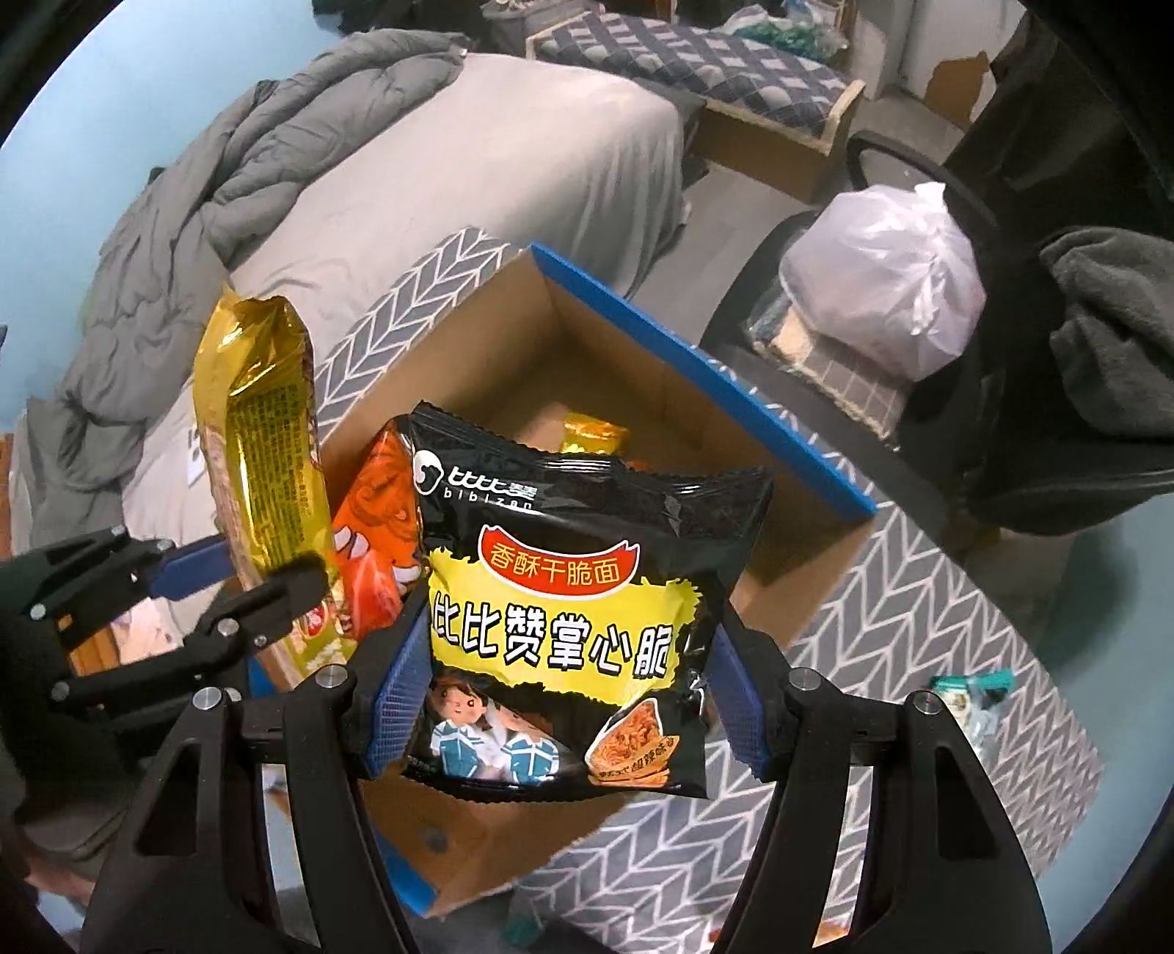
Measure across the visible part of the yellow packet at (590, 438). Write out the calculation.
Actual size ≈ 3.7 cm
Edge pixels: (563, 431), (620, 446)
Size in the image = √((620 − 563)² + (446 − 431)²) = 59 px
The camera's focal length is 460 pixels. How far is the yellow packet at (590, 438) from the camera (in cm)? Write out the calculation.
Distance = focal length × actual size ÷ size in the image = 460 × 3.7 ÷ 59 = 28.8 cm
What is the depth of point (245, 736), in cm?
6.1
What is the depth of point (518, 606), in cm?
9.7
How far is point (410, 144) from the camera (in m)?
0.810
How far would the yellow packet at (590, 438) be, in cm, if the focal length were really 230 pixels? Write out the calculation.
Distance = focal length × actual size ÷ size in the image = 230 × 3.7 ÷ 59 = 14.4 cm
